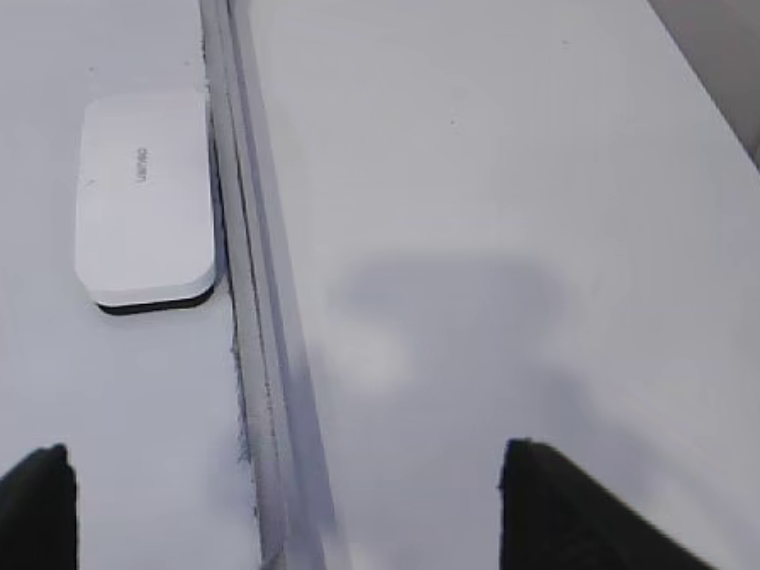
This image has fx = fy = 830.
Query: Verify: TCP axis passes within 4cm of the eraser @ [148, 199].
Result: no
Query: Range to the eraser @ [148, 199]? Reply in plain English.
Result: The eraser @ [148, 199] is at a depth of 37.5cm.
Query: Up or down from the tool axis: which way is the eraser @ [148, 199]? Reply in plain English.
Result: In the tool frame, the vertical direction toward the eraser @ [148, 199] is down.
